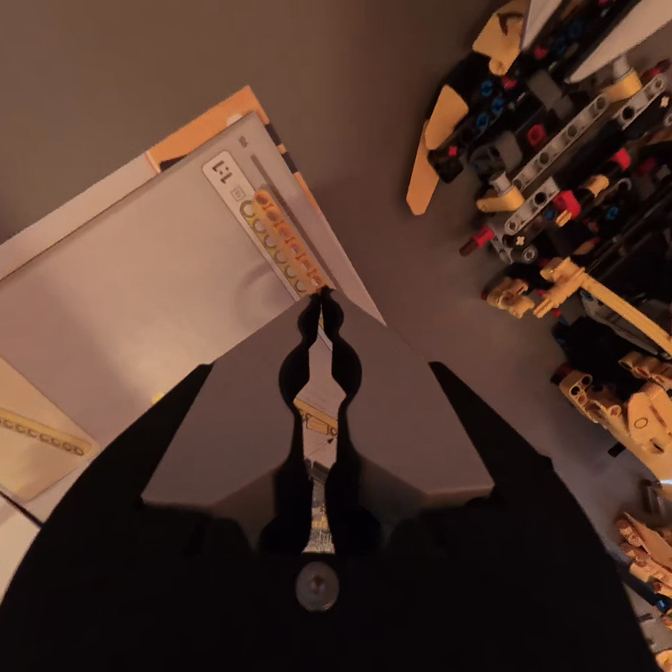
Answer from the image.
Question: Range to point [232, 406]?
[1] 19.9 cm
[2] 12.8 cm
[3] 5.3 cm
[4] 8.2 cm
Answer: 4

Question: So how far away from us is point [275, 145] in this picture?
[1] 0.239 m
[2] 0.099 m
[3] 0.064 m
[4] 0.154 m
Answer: 4

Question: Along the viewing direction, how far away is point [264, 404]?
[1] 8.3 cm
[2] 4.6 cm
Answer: 1

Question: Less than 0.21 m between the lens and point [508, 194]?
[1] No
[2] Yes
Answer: 2

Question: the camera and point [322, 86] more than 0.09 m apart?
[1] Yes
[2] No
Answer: 1

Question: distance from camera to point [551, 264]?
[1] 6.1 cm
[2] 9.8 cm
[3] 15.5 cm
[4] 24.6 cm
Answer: 3

